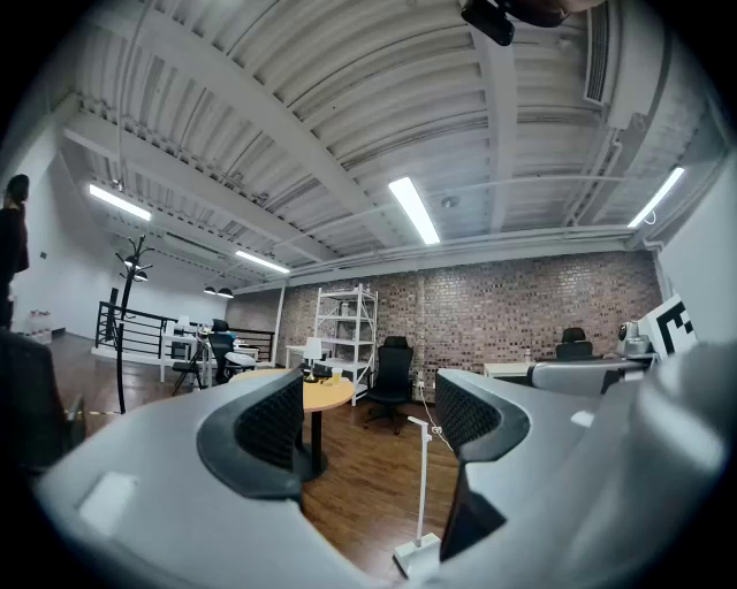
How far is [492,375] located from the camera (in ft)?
5.545

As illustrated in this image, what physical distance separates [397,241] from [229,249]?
155.80 inches

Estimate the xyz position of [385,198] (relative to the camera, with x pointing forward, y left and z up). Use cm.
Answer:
(219.5, -18.6, 125.7)

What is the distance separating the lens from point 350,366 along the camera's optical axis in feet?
8.939

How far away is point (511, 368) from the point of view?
1736 mm

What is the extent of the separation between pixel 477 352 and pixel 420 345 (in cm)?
89.9

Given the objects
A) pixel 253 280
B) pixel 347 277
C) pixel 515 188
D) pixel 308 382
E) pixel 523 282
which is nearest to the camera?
pixel 308 382

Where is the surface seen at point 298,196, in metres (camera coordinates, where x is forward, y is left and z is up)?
(2.175, 1.026, 1.339)

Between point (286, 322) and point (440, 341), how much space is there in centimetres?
405.0

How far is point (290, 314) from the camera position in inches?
180.40

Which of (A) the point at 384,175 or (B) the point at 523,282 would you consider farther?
(B) the point at 523,282

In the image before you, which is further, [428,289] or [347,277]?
[347,277]

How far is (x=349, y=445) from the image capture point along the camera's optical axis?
1.403 metres

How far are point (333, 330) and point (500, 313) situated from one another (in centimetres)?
279.9

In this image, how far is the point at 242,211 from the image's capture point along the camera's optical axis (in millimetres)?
2081

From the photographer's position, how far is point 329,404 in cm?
91.4

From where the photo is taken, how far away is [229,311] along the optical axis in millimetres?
4971

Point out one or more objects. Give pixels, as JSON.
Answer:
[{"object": "dustpan", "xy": [416, 556]}]
